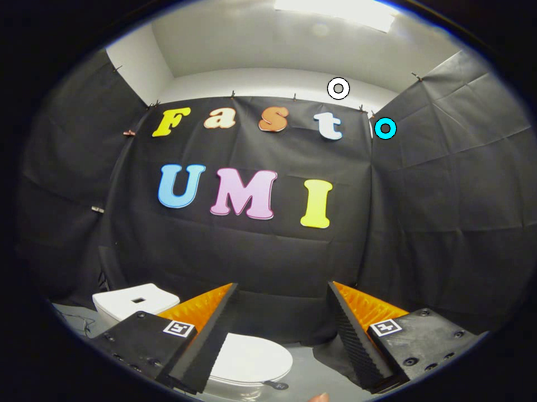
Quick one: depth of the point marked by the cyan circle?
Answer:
about 0.947 meters
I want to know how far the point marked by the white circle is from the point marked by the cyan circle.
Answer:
about 1.066 meters
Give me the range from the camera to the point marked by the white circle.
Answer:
about 1.532 meters
